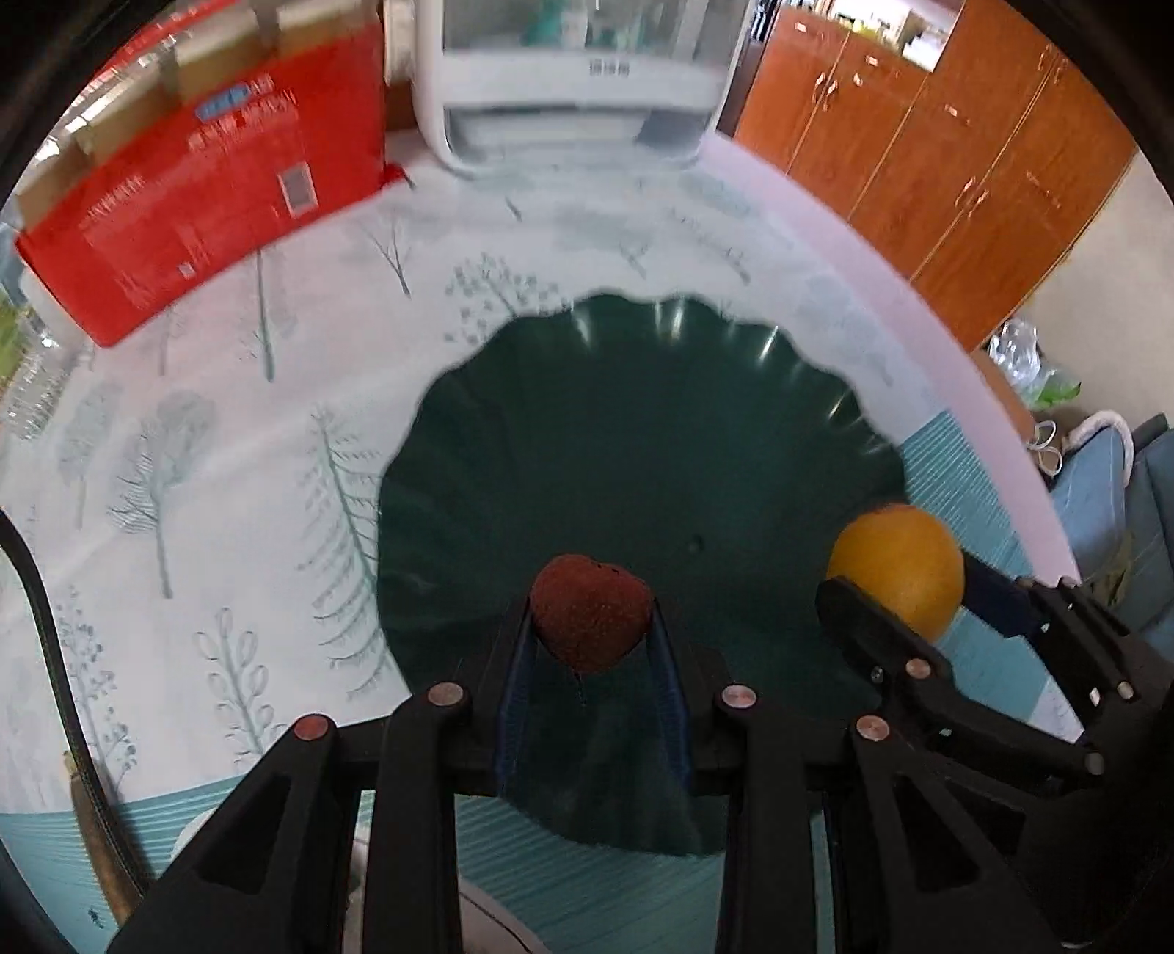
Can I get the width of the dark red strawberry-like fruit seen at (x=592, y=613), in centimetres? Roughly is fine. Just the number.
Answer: 3
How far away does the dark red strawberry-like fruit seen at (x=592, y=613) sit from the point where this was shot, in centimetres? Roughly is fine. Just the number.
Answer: 11
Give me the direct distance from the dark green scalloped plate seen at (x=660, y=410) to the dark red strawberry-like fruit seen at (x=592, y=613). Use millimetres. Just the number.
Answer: 120
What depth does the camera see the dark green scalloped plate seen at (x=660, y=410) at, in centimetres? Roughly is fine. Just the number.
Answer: 20
